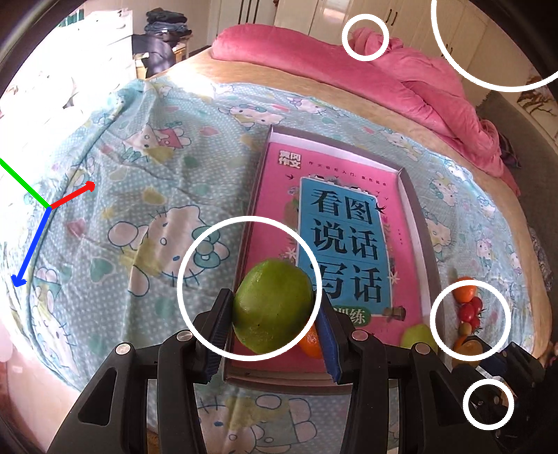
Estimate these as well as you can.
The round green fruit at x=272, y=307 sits 100 millimeters from the camera.
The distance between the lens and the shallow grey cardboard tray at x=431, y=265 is 214 millimeters.
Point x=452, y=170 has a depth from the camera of 439 millimeters.
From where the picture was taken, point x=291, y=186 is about 255 millimeters away.
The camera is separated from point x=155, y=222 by 200 millimeters.
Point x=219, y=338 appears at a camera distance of 84 millimeters.
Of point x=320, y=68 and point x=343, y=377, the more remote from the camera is point x=320, y=68.
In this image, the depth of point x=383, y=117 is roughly 469 millimeters.
